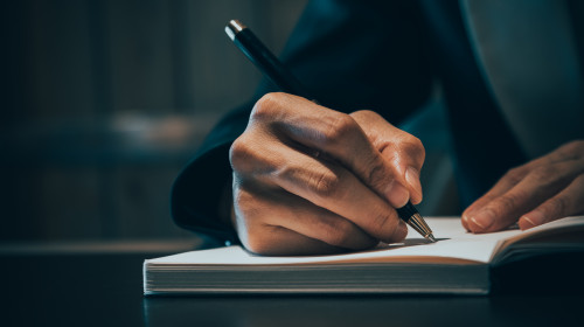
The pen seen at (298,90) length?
128 mm

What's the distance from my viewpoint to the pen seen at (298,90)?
383 mm

